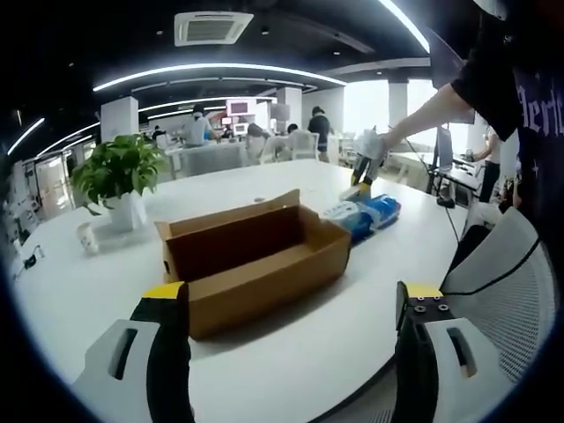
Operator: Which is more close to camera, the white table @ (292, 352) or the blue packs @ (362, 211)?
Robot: The white table is nearer.
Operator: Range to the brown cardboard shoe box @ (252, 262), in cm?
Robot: Depth: 36.0 centimetres.
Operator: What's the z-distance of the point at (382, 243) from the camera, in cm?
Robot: Looks like 41.2 centimetres.
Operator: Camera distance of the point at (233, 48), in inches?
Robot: Close to 115.4 inches.
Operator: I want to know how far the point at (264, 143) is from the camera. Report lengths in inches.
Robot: It's about 102.4 inches away.
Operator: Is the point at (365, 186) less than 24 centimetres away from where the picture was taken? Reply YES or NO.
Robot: NO
